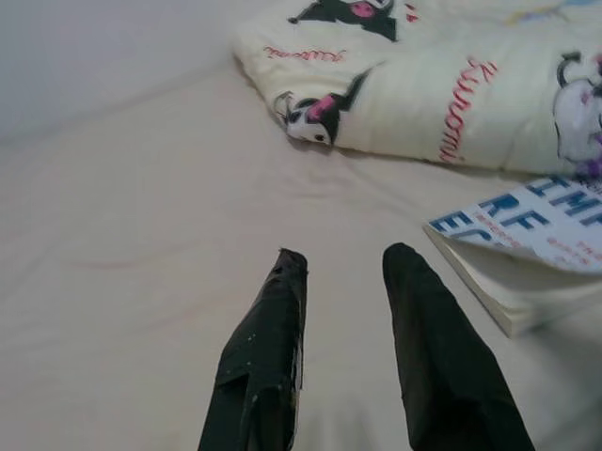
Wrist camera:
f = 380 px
Query: Depth to pixel (x=547, y=225), please. A rough figure will do.
Result: around 37 cm
Query: What's the distance between pixel (x=273, y=304) and pixel (x=440, y=16)? A rough figure will do.
Result: around 77 cm
Query: Can you tell how far pixel (x=546, y=318) is from the camera? A rough figure will do.
Result: around 33 cm
Query: Please estimate how far pixel (x=209, y=279) lies from pixel (x=546, y=318). A rough figure will do.
Result: around 33 cm
Query: Camera distance of pixel (x=296, y=90)? A rough figure will do.
Result: around 56 cm
Query: Pixel (x=209, y=279) nearer to the lens than pixel (x=273, y=304)? Return a boolean.
Result: false
Query: Please determine whether pixel (x=560, y=127) is closer to the camera than pixel (x=440, y=16). Return a boolean.
Result: true
